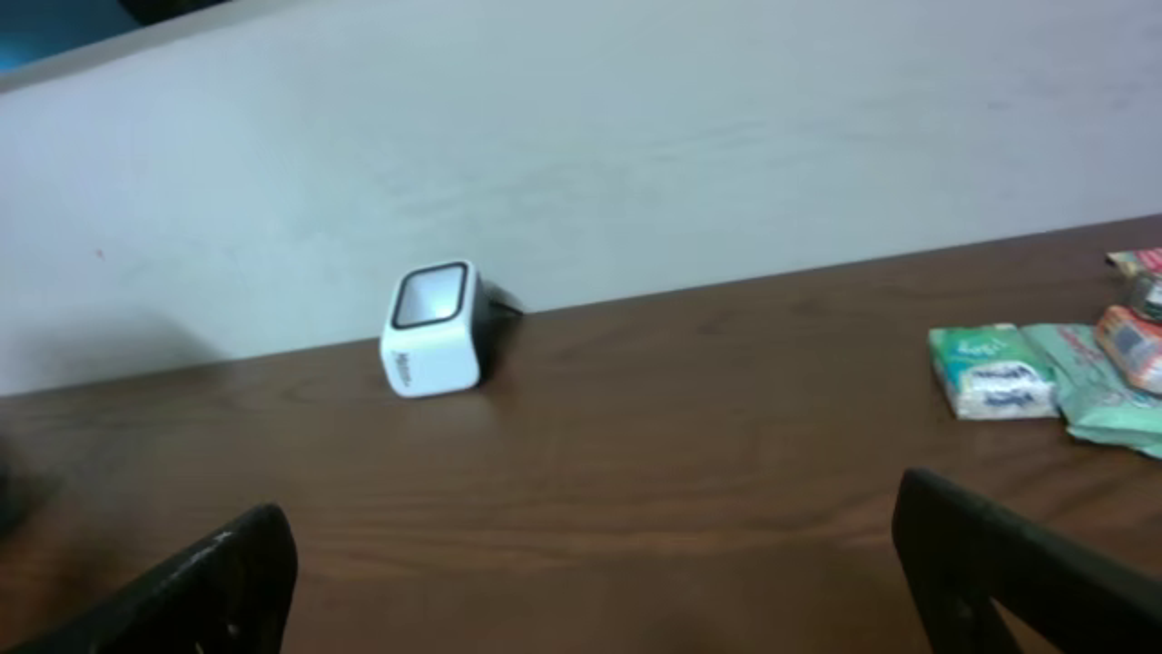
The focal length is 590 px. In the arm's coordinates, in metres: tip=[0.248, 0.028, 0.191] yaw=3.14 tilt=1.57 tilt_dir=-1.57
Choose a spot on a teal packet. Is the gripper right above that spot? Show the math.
Teal packet: pixel (1112, 411)
Spot straight below the gripper: below the image
Offset right in the image ≈ 0.264 m
Offset up in the image ≈ 0.201 m
Image right, in the arm's axes = (cos(yaw), sin(yaw)) = (cos(3.14), sin(3.14)) = (-1.000, 0.002)
Image up, in the arm's axes = (-sin(yaw), cos(yaw)) = (-0.002, -1.000)
Move = offset right × image right + offset up × image up = 0.264 × (-1.000, 0.002) + 0.201 × (-0.002, -1.000) = (-0.264, -0.200) m
Goal = tip + move = (0.248, 0.028) + (-0.264, -0.200) = (-0.016, -0.172) m
Length of the move = √((-0.264)² + (-0.200)²) = 0.331 m
Lined up (within 0.02 m)? 0.331 ≥ 0.02, so no
